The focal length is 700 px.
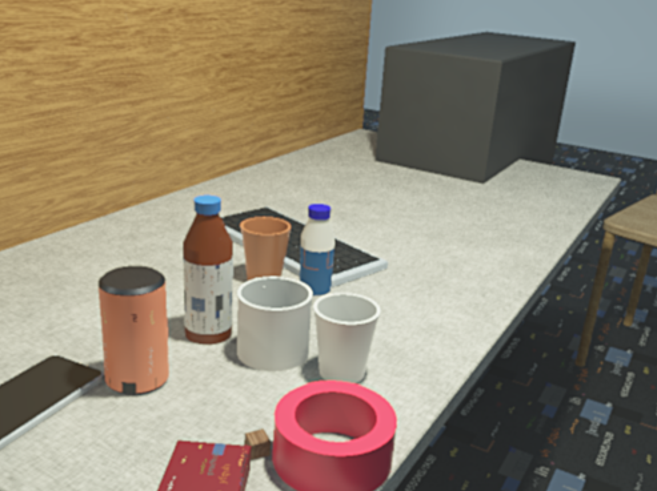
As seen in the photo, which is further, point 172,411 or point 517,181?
point 517,181

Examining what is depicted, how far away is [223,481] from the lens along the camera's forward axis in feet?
1.89

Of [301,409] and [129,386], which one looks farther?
[129,386]

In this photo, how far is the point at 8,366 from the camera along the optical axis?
2.502 feet

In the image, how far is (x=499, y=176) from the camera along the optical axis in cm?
158.8

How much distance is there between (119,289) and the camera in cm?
68.1

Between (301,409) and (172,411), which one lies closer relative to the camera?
(301,409)

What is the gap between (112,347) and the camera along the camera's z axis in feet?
2.31

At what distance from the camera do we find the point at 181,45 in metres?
1.27

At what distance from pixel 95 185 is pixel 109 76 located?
180 millimetres

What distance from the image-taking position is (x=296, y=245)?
1.09 metres

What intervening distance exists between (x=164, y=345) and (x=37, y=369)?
143mm

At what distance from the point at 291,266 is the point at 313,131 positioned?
77.4cm

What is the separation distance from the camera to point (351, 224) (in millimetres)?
1239

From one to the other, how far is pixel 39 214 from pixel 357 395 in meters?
0.66

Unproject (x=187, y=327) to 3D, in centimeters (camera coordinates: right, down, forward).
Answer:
(-16.8, 9.8, 83.1)

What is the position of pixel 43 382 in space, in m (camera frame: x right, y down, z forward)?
(-0.295, 0.142, 0.724)
